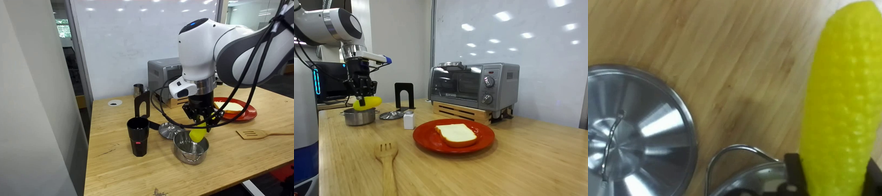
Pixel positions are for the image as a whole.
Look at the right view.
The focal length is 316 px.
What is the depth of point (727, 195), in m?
0.120
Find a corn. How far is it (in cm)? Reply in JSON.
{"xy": [848, 87], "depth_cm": 12.9}
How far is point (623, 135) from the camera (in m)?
0.236
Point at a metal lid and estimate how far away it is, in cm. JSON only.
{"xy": [612, 151], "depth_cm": 23.6}
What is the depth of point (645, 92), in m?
0.235
